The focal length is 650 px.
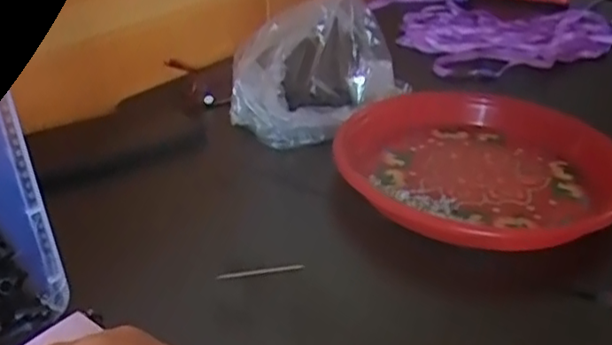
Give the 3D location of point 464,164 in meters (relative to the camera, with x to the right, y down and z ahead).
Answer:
(0.137, -0.007, 0.562)

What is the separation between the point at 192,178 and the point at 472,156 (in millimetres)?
257

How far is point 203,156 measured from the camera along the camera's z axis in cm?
59.7

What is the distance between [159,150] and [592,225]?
1.251 feet

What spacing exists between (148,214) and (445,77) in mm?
361

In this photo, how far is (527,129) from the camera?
0.596 m

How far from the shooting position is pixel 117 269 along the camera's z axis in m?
0.700

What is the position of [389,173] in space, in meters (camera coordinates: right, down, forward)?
(0.069, 0.001, 0.542)

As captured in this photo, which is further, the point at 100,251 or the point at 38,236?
the point at 100,251

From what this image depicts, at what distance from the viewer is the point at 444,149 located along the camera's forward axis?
58.2 cm

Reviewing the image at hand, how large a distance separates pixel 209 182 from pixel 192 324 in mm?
179

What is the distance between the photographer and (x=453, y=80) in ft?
2.425

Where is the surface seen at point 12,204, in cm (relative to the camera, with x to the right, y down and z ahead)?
(-16.6, 1.8, 37.4)

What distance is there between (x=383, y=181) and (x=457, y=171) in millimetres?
68

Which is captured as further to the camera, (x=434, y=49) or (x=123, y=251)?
(x=434, y=49)

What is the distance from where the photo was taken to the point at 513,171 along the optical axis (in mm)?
546

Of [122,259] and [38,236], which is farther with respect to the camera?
[122,259]

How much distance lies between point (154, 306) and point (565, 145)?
0.443 m

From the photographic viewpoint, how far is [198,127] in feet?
1.946

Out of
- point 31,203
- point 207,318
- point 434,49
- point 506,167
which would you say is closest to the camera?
point 31,203

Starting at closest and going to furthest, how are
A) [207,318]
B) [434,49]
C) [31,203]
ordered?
[31,203]
[207,318]
[434,49]

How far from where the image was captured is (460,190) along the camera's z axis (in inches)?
20.77

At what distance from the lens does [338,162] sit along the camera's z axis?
1.686 ft
